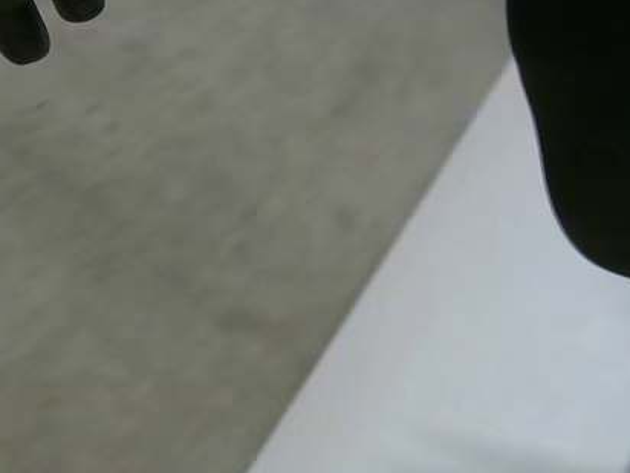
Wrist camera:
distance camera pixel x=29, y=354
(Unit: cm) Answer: 58.7 centimetres
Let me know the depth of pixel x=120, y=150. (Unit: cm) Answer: 65.4 centimetres
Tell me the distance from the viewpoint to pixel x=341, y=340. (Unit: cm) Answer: 68.9 centimetres
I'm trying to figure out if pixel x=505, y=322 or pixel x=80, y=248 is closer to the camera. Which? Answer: pixel x=505, y=322
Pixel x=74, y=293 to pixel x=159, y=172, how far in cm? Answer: 16.3 centimetres
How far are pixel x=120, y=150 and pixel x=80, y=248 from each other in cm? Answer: 11.8 centimetres
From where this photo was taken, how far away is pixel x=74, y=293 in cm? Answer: 61.3 centimetres
